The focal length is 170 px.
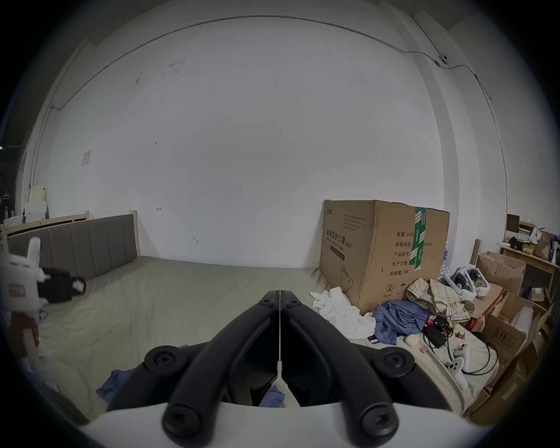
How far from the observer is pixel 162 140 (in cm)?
100.6

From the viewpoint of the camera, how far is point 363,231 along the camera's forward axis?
0.608m

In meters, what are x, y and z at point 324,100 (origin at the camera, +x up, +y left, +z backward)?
(0.961, -0.347, -1.027)

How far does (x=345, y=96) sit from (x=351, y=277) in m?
1.342

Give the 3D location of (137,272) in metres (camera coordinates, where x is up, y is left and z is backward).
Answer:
(-0.311, 0.926, -0.794)

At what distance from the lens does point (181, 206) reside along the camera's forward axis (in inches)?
42.94

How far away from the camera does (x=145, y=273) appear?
800 mm

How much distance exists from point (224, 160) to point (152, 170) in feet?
2.082

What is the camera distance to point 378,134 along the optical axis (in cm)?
107.3

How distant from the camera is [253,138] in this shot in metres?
1.054

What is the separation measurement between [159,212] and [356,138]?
1629mm

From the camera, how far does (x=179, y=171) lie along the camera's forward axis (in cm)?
105.4

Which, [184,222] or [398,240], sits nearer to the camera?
[398,240]

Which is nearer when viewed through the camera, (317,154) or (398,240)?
(398,240)

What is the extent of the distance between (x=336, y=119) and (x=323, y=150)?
29.8cm

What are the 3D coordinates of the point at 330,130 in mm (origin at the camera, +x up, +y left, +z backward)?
(692, -372, -1064)

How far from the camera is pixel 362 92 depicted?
1.014 meters

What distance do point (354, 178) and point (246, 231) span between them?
0.876 metres

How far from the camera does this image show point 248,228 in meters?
1.135

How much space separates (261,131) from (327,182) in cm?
59.2
